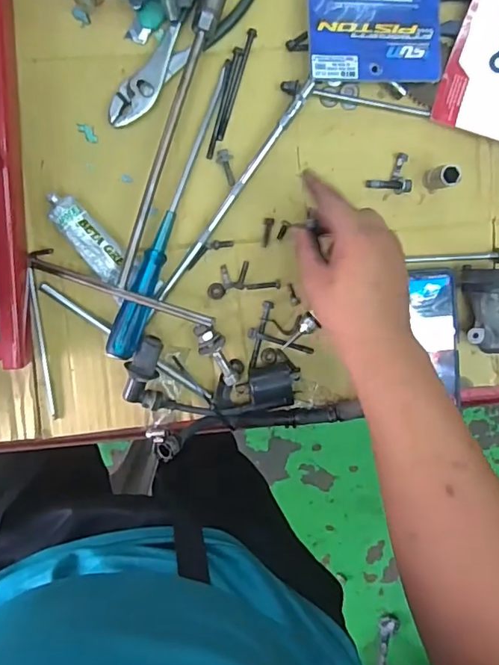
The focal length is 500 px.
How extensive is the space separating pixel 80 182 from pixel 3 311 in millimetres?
138

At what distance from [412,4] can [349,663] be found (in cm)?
58.7

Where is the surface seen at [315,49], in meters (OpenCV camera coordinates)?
(0.060, -0.259, 0.431)

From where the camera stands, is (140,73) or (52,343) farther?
(52,343)

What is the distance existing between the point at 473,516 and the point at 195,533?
0.737 ft

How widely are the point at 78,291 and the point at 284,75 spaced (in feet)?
0.959

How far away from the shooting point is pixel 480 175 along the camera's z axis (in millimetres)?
496

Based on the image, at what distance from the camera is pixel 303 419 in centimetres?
50.5

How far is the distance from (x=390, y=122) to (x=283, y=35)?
0.134 meters

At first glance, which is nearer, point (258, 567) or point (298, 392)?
point (258, 567)

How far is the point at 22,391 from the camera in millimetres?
493

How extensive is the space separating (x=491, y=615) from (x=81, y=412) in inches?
14.69

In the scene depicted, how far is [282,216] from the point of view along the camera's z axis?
0.482 meters

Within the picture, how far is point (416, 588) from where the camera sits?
34.1 centimetres

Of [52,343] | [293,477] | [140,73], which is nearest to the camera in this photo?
[140,73]

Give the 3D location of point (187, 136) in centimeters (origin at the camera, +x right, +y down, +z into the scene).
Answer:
(-5.9, -18.6, 45.3)

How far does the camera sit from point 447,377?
20.48 inches

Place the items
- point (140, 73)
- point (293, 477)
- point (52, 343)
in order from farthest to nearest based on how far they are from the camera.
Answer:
point (293, 477), point (52, 343), point (140, 73)

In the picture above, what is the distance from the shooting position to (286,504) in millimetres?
1302

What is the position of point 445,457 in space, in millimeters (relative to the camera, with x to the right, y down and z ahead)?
(131, 82, 339)

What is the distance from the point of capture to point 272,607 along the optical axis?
40.8 centimetres

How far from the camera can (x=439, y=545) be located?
32.9cm

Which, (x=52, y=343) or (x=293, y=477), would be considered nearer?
(x=52, y=343)
